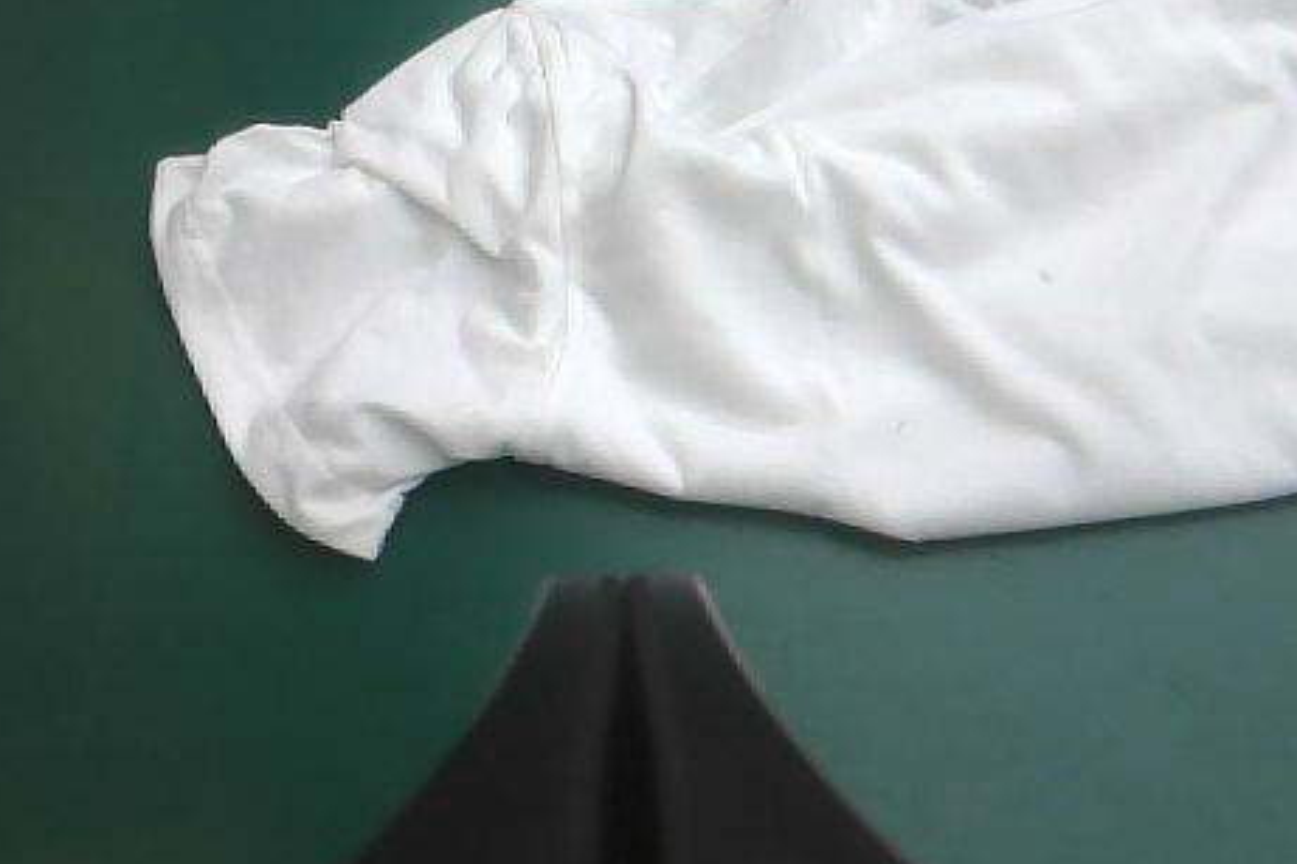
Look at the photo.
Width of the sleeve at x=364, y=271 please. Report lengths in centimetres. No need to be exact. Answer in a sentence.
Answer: To fit around the sleeve at x=364, y=271, the fingers should spread 13 centimetres.
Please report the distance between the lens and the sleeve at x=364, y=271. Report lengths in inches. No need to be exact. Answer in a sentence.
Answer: The sleeve at x=364, y=271 is at a depth of 19 inches.
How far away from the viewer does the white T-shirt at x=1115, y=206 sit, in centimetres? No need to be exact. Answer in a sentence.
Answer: From where the picture was taken, the white T-shirt at x=1115, y=206 is about 47 centimetres away.
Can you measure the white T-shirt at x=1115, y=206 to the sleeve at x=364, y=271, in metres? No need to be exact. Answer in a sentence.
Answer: Going straight from the white T-shirt at x=1115, y=206 to the sleeve at x=364, y=271 covers 0.26 metres.
